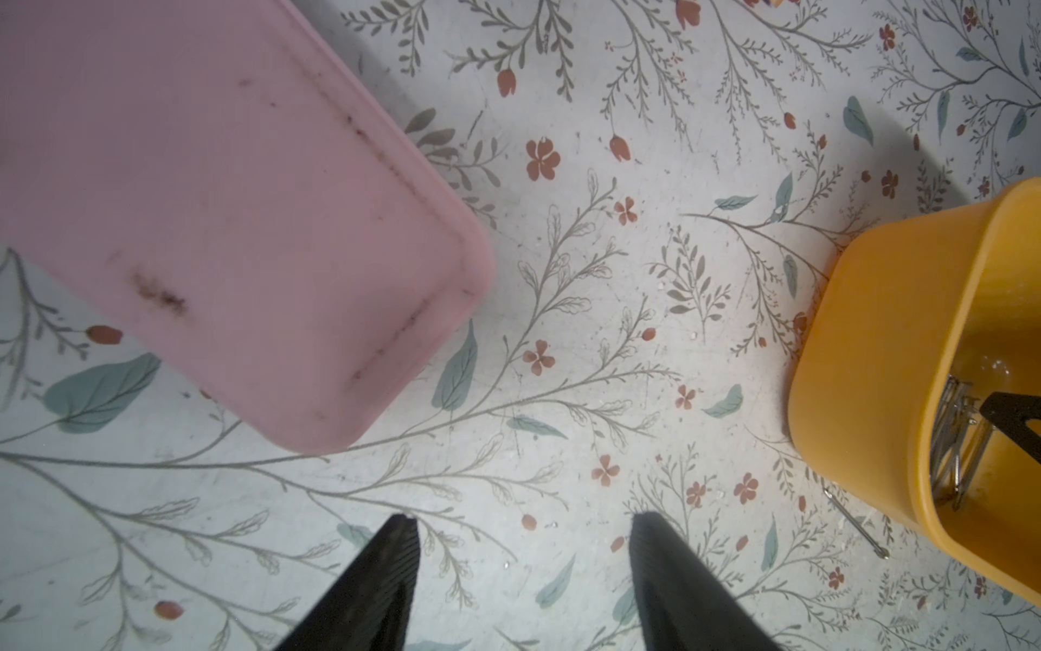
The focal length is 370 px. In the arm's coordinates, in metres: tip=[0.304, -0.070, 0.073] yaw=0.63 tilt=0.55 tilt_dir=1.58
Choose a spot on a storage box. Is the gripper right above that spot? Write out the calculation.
Storage box: pixel (878, 366)
Where the gripper would land: (471, 450)
Gap right in the image ≈ 0.176 m
Gap up in the image ≈ 0.030 m
Image right, in the arm's axes = (cos(yaw), sin(yaw)) = (cos(0.63), sin(0.63)) = (0.808, 0.589)
Image up, in the arm's axes = (-sin(yaw), cos(yaw)) = (-0.589, 0.808)
Move = gap right · image right + gap up · image up = 0.176 · (0.808, 0.589) + 0.030 · (-0.589, 0.808) = (0.125, 0.128) m
Target = tip + move = (0.304, -0.070) + (0.125, 0.128) = (0.429, 0.058) m
Length of the move = √(0.125² + 0.128²) = 0.179 m
Lined up (within 0.02 m)? 0.179 ≥ 0.02, so no
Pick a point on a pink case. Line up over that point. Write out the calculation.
Pink case: pixel (224, 197)
Where the gripper would land: (471, 450)
Gap right in the image ≈ -0.072 m
Gap up in the image ≈ 0.082 m
Image right, in the arm's axes = (cos(yaw), sin(yaw)) = (cos(0.63), sin(0.63)) = (0.808, 0.589)
Image up, in the arm's axes = (-sin(yaw), cos(yaw)) = (-0.589, 0.808)
Move = gap right · image right + gap up · image up = -0.072 · (0.808, 0.589) + 0.082 · (-0.589, 0.808) = (-0.106, 0.024) m
Target = tip + move = (0.304, -0.070) + (-0.106, 0.024) = (0.198, -0.046) m
Length of the move = √((-0.106)² + 0.024²) = 0.109 m
Lined up before moving (within 0.02 m)? 0.109 ≥ 0.02, so no
